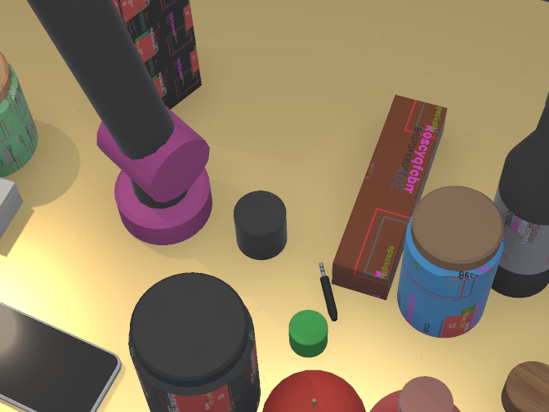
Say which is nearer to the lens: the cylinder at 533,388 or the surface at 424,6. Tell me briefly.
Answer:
Looks like the cylinder at 533,388.
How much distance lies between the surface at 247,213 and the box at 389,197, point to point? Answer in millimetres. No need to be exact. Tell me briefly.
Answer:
roughly 117 mm
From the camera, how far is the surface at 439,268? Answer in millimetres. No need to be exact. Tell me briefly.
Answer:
762 mm, roughly.
